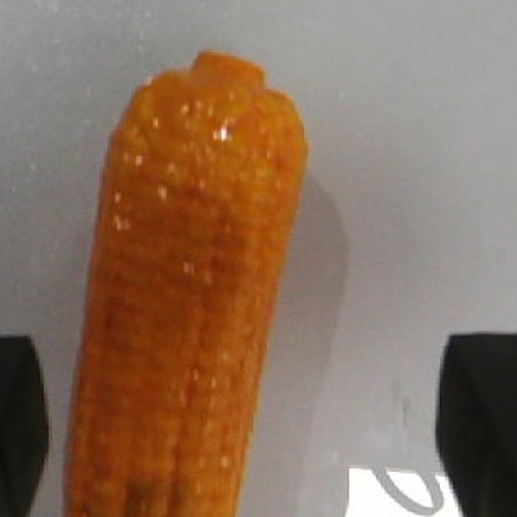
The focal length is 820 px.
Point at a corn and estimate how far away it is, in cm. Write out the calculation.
Pixel: (205, 155)
Edge pixels: (87, 314), (265, 350)
Span in the image = √((265 − 87)² + (350 − 314)²) = 182 px
Physical span ≈ 3.9 cm
Depth = focal length × physical span / span in the image = 820 × 3.9 / 182 = 17.6 cm
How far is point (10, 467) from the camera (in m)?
0.097
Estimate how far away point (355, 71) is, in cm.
22.3
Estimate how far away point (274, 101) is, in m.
0.186
